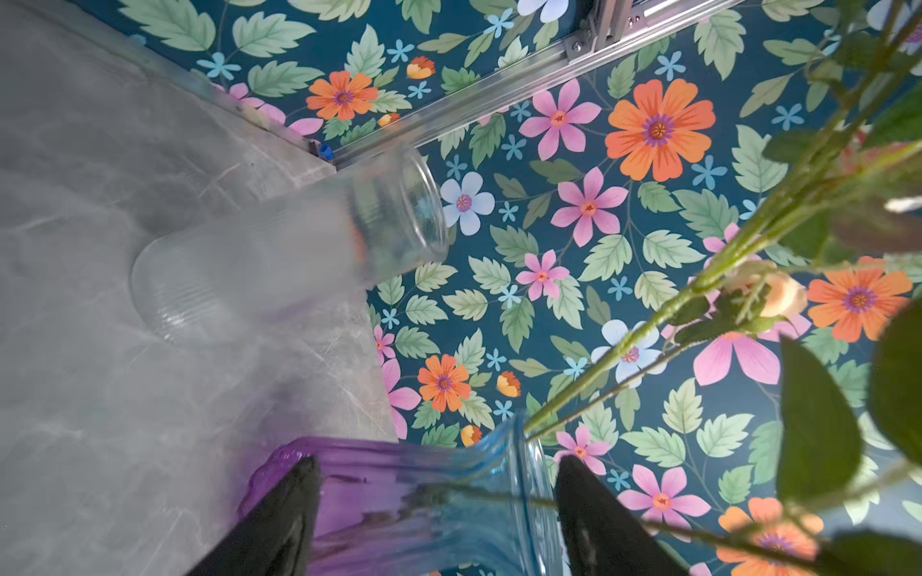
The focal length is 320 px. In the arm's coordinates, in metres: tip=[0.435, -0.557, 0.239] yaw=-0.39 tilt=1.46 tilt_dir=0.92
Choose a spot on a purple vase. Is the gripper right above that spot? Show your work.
Purple vase: at (398, 483)
Going straight down, the gripper lands at: (21, 549)
Gap right in the picture ≈ 0.131 m
Gap up in the picture ≈ 0.049 m
Picture right, in the arm's axes = (cos(yaw), sin(yaw)) = (cos(-0.39), sin(-0.39)) = (0.925, -0.380)
Picture up, in the arm's axes = (-sin(yaw), cos(yaw)) = (0.380, 0.925)
Move = gap right × picture right + gap up × picture up = 0.131 × (0.925, -0.380) + 0.049 × (0.380, 0.925) = (0.140, -0.004) m
Goal = tip + move = (0.435, -0.557) + (0.140, -0.004) = (0.575, -0.561) m
Length of the move = √(0.140² + (-0.004)²) = 0.140 m
Lined up (within 0.02 m)? 0.140 ≥ 0.02, so no
